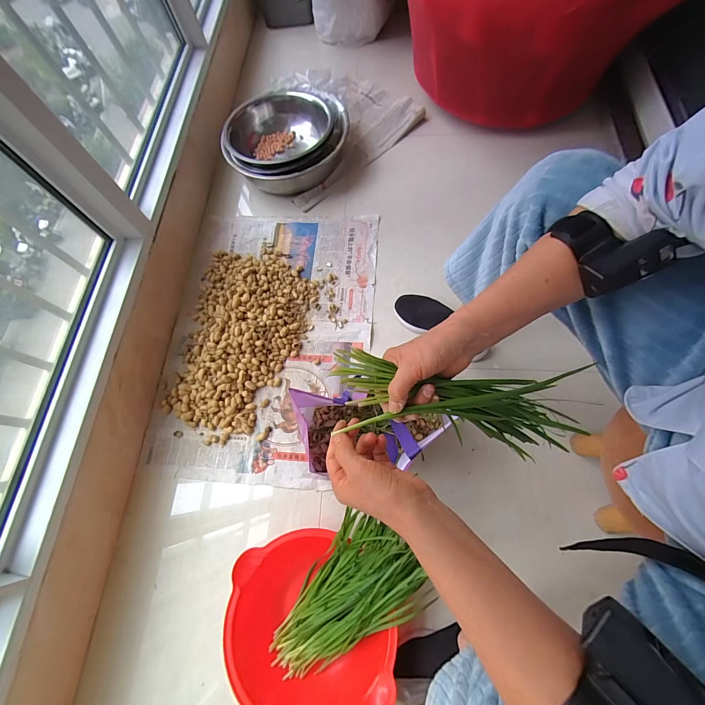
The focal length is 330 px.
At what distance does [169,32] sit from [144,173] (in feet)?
1.426

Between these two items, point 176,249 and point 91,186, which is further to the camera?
point 176,249

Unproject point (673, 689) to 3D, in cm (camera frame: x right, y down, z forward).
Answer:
(18.4, 19.3, 18.7)

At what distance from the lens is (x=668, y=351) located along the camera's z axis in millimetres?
372

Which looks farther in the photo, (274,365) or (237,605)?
(274,365)

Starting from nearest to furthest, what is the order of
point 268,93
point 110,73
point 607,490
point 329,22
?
point 607,490
point 110,73
point 268,93
point 329,22

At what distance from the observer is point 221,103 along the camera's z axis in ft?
3.586

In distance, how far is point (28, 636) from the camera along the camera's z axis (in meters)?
0.558

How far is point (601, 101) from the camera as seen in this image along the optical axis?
3.227 ft

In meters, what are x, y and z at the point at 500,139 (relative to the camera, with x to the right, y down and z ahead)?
(0.475, -0.681, 1.043)

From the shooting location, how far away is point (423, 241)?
961 mm

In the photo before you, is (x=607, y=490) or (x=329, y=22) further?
(x=329, y=22)

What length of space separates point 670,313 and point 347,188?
0.890 m

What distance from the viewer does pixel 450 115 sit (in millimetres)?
1066

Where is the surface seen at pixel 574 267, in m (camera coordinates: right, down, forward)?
(0.213, -0.082, 0.313)

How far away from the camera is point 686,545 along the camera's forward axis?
1.049ft

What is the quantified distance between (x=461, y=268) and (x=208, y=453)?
68.9 cm

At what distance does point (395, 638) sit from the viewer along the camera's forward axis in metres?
0.562

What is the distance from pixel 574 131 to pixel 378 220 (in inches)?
28.01

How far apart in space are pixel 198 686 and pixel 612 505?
0.889 m

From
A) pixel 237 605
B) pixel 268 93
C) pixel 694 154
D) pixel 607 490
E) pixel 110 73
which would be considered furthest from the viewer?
pixel 268 93

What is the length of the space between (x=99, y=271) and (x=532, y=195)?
2.962 feet

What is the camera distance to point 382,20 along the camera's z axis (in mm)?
1304
